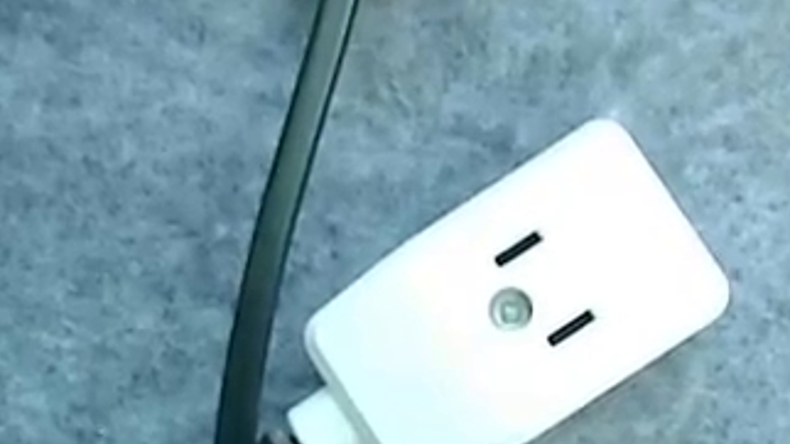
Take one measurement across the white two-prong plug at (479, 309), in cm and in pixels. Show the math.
True size ≈ 2.8 cm
Edge pixels: (427, 230), (554, 423)
Apparent size = √((554 - 427)² + (423 - 230)²) = 231 px
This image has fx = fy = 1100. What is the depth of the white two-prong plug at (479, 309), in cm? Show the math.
Depth = focal length · true size / apparent size = 1100 · 2.8 / 231 = 13.3 cm
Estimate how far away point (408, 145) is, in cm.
15.6
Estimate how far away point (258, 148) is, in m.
0.155
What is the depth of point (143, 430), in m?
0.153
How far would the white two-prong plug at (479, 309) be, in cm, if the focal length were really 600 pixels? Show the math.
Depth = focal length · true size / apparent size = 600 · 2.8 / 231 = 7.3 cm
